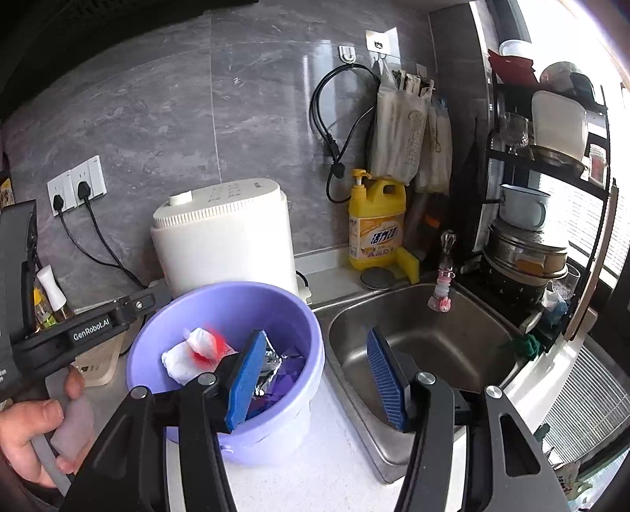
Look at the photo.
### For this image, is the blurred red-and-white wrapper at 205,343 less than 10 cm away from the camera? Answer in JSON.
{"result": false}

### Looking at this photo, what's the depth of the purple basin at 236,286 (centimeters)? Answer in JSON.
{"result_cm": 27.5}

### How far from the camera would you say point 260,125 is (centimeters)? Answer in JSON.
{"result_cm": 41.6}

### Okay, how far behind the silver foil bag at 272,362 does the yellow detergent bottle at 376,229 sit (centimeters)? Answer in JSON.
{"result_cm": 31.9}

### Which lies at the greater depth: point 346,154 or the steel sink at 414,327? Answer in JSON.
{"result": "steel sink at 414,327"}

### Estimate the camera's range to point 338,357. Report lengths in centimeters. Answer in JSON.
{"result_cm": 51.0}

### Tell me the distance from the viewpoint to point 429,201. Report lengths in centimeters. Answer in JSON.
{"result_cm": 58.6}

